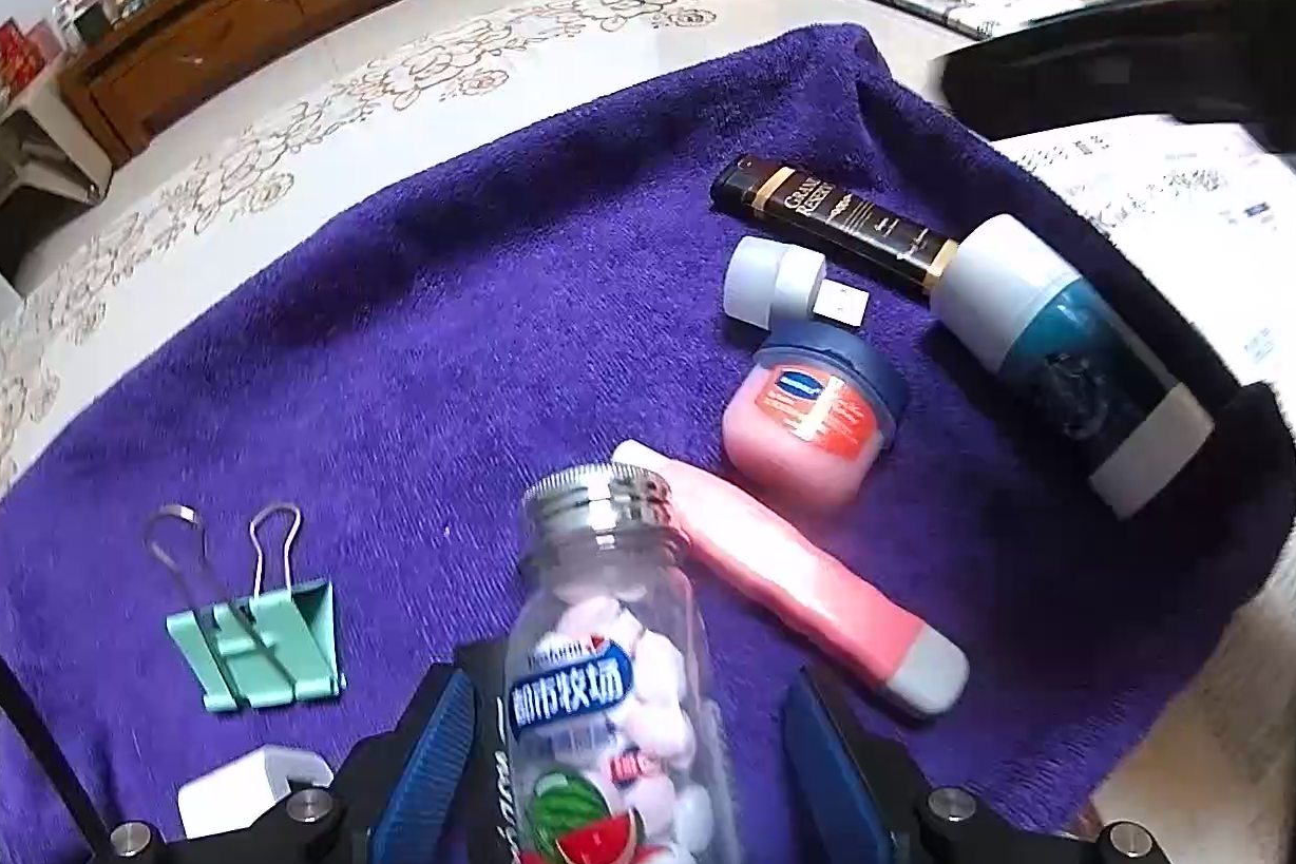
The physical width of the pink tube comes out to 1.6 cm.
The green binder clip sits 13.0 cm from the camera.
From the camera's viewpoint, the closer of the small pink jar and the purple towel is the small pink jar.
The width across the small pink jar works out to 3.3 cm.
